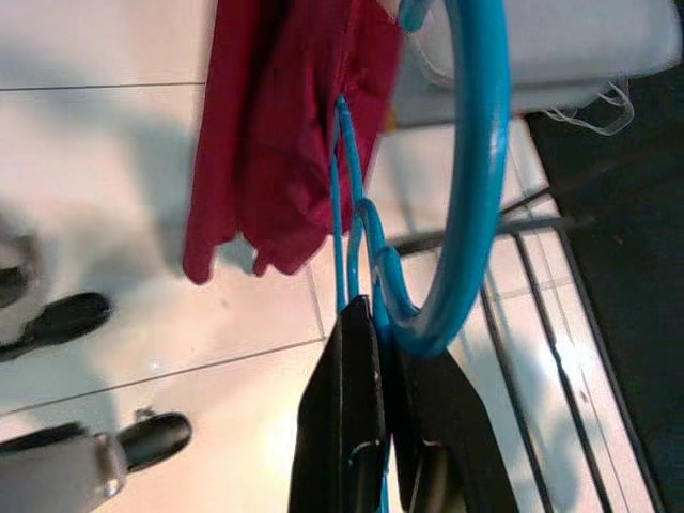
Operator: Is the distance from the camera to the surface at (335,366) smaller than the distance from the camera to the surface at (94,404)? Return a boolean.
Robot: True
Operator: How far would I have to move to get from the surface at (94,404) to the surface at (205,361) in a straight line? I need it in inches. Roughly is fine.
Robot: 7 in
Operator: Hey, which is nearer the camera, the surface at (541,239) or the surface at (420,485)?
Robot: The surface at (420,485)
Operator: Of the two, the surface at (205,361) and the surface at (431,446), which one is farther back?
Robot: The surface at (205,361)
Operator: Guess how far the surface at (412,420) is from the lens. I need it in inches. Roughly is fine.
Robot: 3 in
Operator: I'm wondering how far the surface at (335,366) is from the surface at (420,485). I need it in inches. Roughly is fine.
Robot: 1 in
